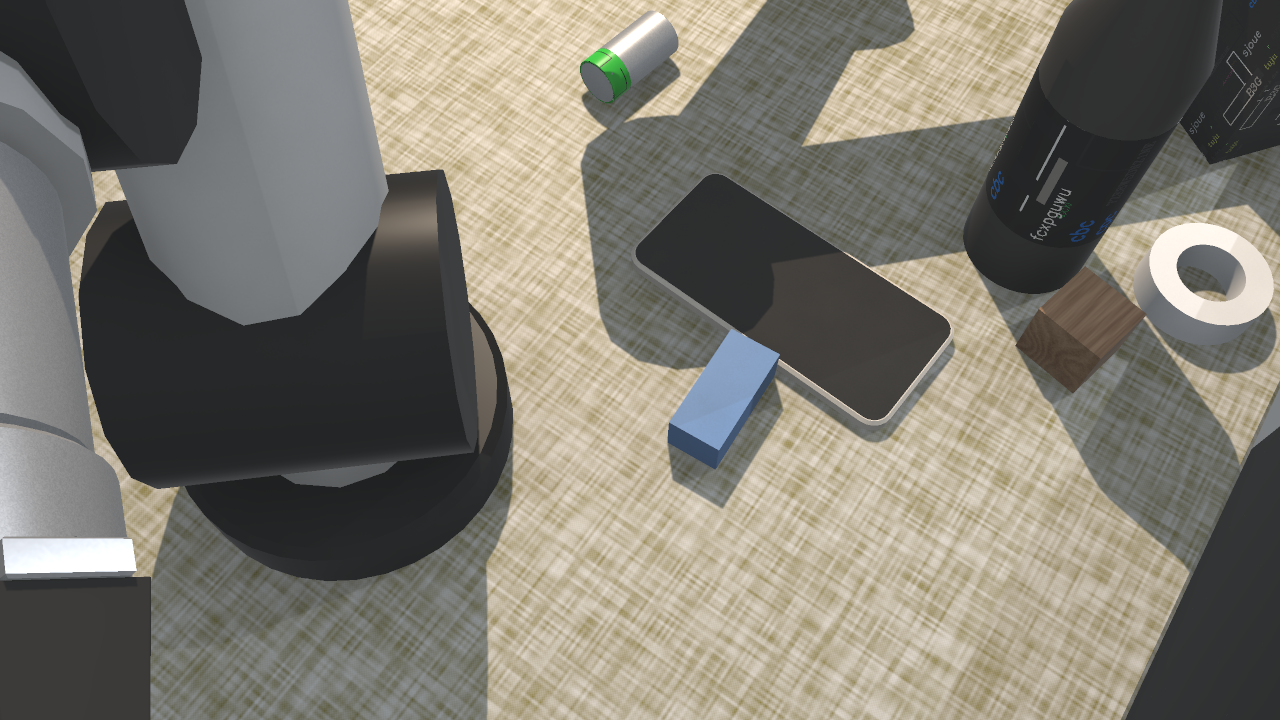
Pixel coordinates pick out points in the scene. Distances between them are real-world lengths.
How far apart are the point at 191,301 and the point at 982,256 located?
35.8 cm

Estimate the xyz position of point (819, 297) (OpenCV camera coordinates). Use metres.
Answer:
(0.085, -0.030, 0.524)

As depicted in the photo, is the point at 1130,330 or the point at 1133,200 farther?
the point at 1133,200

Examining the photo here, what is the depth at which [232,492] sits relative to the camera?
0.45 metres

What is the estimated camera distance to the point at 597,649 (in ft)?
1.48

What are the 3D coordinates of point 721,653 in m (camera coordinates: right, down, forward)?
(0.033, 0.120, 0.452)

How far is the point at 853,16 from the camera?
0.62 m

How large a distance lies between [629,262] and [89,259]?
25.0cm

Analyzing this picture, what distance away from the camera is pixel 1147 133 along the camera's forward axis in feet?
1.42

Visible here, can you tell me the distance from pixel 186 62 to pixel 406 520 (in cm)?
20.9

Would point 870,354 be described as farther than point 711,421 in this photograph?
Yes

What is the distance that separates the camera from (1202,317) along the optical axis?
0.51 metres

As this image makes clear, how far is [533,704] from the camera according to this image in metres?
0.44

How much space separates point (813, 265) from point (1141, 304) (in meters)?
0.16

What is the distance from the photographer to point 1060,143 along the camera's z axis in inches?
17.68

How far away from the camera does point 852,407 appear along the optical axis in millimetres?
497

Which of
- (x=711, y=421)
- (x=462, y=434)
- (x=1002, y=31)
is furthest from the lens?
(x=1002, y=31)
